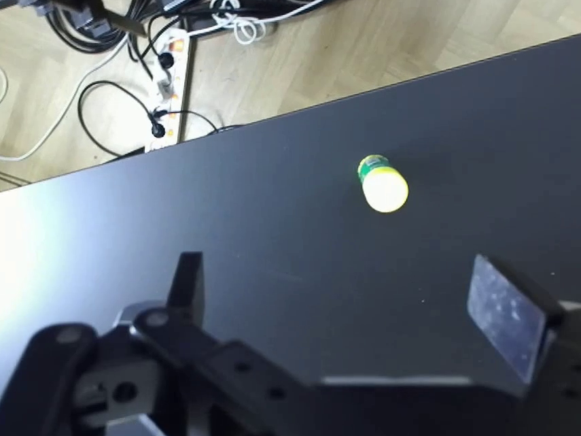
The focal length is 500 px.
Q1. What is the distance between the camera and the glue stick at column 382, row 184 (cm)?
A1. 38.0 centimeters.

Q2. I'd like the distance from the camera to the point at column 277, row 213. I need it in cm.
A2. 50.9 centimeters.

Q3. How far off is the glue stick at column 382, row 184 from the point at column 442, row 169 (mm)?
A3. 132 millimeters.

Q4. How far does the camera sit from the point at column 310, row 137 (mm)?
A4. 489 millimeters.

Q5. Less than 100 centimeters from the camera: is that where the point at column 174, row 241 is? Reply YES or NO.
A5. YES.

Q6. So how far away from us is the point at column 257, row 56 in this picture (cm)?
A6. 119.6 centimeters.

